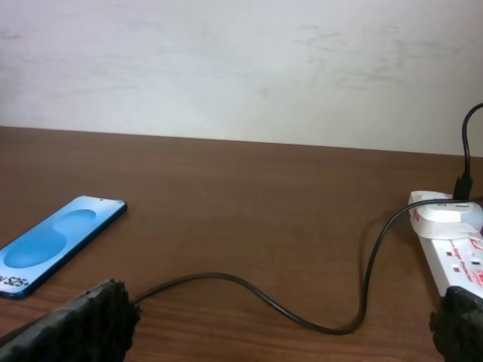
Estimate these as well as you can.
Robot, how far are your fingertips from the phone at [13, 272] (cm)? No need to be exact. Answer in a sentence. The separation between the fingertips and the phone at [13, 272] measures 35 centimetres.
